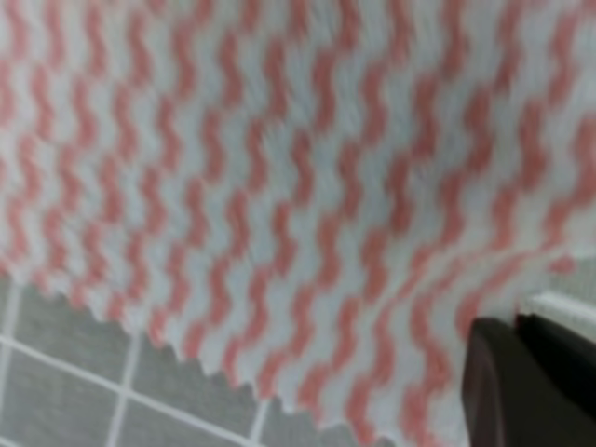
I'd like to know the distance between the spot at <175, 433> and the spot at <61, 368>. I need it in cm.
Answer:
Around 5.1 cm, point to point.
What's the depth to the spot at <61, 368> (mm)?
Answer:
Estimated at 221 mm.
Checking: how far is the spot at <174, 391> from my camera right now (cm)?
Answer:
Around 21.1 cm.
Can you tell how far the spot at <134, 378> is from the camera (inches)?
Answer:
Its depth is about 8.4 in.
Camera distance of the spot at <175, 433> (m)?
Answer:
The depth is 0.213 m.
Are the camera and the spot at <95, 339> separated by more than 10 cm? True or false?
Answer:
True.
